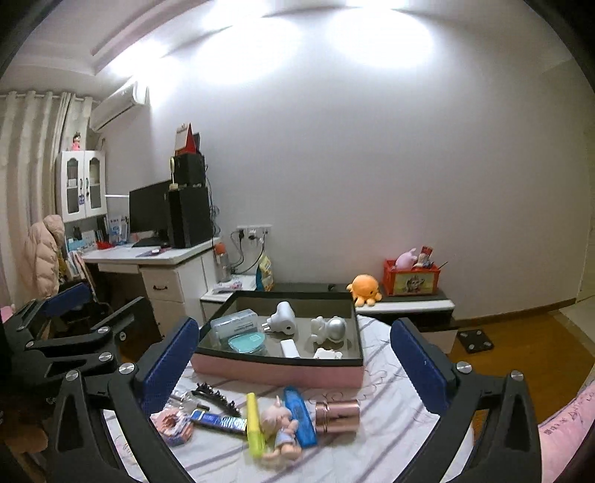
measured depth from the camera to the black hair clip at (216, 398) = 28 centimeters
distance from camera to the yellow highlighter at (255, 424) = 22 centimeters
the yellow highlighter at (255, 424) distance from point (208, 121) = 175 centimeters
